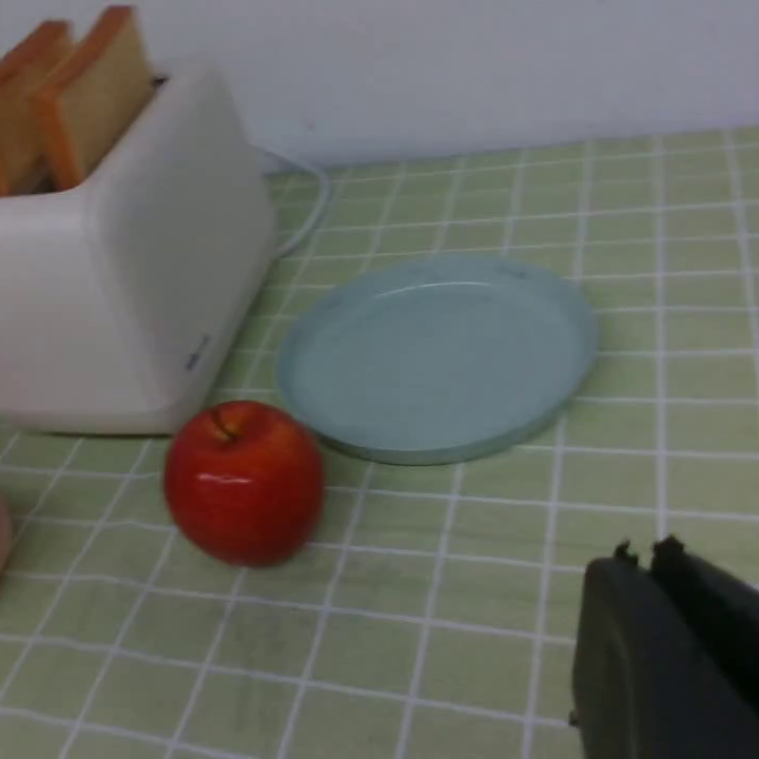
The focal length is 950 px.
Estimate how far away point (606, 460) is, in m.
0.48
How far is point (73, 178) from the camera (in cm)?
50.0
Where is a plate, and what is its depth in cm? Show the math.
Position in the image: (438, 356)
Endpoints: (281, 399), (595, 323)
Apparent size = √((595 − 281)² + (399 − 323)²) = 323 px
Physical size ≈ 18.5 cm
Distance from the camera = focal length × physical size ÷ apparent size = 950 × 18.5 ÷ 323 = 54.4 cm
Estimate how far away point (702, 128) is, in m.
0.71
